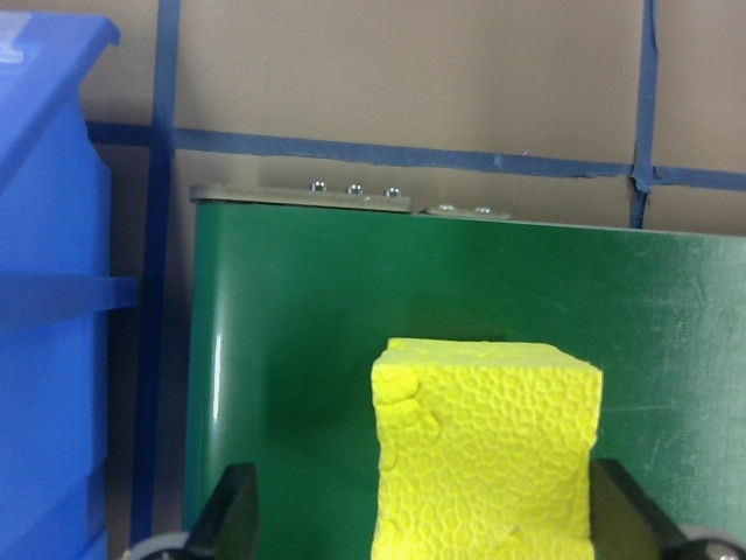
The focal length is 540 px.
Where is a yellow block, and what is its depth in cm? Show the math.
Pixel: (486, 457)
Endpoints: (378, 449), (591, 450)
Span in pixels = √((591 − 378)² + (450 − 449)²) = 213 px
Physical span ≈ 5.6 cm
Distance from the camera = focal length × physical span ÷ span in pixels = 540 × 5.6 ÷ 213 = 14.2 cm
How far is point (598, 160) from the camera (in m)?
0.277
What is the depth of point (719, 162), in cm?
28.4
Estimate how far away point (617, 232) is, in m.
0.207
